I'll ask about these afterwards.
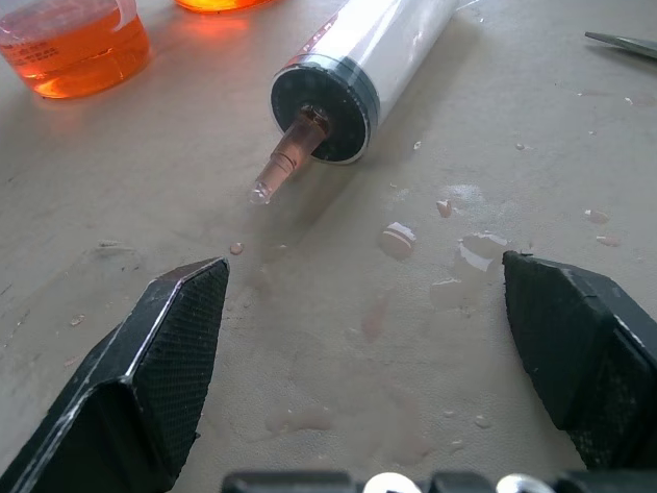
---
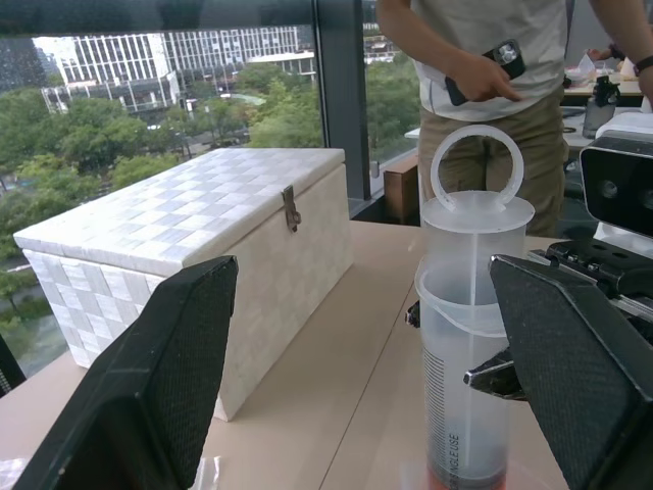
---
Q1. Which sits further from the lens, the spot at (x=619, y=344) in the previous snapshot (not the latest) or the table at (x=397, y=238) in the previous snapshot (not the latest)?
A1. The table at (x=397, y=238) in the previous snapshot (not the latest)

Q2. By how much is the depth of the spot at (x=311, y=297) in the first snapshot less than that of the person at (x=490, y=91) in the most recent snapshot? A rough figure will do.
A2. 27 inches

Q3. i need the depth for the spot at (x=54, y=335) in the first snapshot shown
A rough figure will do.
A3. 4 inches

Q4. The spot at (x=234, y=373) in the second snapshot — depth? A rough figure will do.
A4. 15 inches

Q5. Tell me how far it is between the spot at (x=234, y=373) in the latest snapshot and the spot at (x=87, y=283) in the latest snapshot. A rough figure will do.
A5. 6 inches

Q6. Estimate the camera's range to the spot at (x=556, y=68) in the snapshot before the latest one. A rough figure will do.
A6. 7 inches

